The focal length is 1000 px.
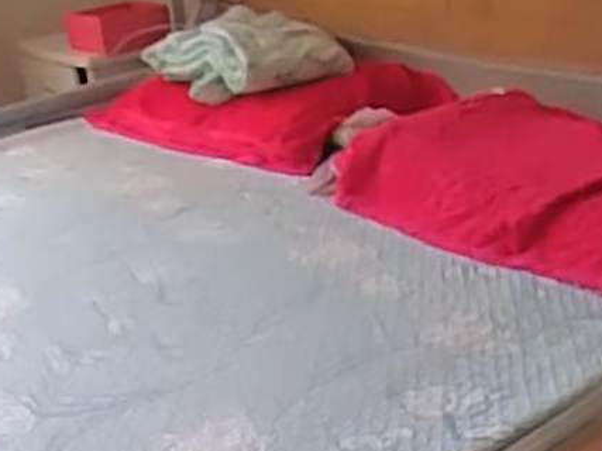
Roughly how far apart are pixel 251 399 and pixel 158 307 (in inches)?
11.56

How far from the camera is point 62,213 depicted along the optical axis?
1.792 m

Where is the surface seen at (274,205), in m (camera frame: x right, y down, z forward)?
(-0.046, -0.035, 1.734)

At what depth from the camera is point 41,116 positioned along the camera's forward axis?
7.574 feet

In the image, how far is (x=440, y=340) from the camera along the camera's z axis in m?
1.256

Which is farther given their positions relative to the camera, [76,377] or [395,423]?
[76,377]

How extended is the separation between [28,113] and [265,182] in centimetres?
76.0

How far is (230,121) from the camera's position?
2.049 m

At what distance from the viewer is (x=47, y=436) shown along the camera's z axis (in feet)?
3.811

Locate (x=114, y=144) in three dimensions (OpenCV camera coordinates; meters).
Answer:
(-0.404, -0.175, 2.190)

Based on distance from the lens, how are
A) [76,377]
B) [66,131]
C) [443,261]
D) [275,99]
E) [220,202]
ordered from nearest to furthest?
[76,377] → [443,261] → [220,202] → [275,99] → [66,131]

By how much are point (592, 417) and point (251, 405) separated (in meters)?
0.385

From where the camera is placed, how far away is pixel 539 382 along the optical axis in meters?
1.158

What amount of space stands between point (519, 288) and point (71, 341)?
0.614 m

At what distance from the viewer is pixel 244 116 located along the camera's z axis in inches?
79.16

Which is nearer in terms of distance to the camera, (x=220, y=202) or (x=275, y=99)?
(x=220, y=202)

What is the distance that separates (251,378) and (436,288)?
321 millimetres

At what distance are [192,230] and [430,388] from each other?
65.1 centimetres

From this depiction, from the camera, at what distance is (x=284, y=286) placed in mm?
1472

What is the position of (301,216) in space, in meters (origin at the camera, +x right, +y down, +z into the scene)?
(0.000, -0.015, 1.696)

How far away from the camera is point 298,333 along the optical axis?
1342 millimetres

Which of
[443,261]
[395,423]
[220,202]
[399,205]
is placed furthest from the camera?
[220,202]

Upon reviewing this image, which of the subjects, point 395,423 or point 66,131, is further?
point 66,131
